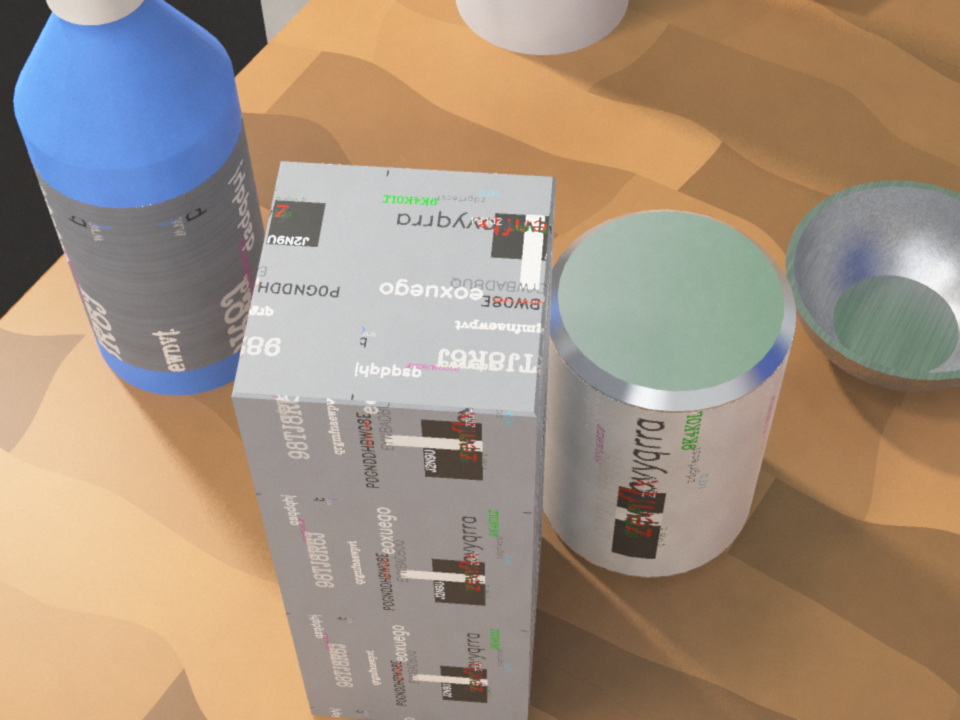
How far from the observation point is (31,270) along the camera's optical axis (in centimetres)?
103.1

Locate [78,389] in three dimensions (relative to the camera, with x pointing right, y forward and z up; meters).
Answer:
(-0.147, 0.587, -0.011)

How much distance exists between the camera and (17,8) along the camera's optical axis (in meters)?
0.909

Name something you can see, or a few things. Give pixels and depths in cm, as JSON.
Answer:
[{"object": "box", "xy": [403, 432], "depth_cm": 36.8}, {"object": "can", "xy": [661, 388], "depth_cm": 45.2}]

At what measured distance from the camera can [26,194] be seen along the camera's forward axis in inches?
39.03

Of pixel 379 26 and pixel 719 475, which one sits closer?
pixel 719 475

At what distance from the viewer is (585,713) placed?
20.21 inches

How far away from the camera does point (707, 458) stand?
47.6 cm

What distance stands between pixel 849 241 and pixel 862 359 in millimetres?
70

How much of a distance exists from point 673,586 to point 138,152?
224 mm

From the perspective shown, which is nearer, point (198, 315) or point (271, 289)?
point (271, 289)

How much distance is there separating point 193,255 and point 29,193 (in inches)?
20.00

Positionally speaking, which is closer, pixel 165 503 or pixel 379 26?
pixel 165 503

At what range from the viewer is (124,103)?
0.477m

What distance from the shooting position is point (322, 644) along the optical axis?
0.468 meters

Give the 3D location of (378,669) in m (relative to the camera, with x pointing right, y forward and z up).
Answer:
(-0.030, 0.479, -0.092)

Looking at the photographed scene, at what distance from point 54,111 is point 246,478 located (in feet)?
0.491

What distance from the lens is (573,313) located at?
46.7cm
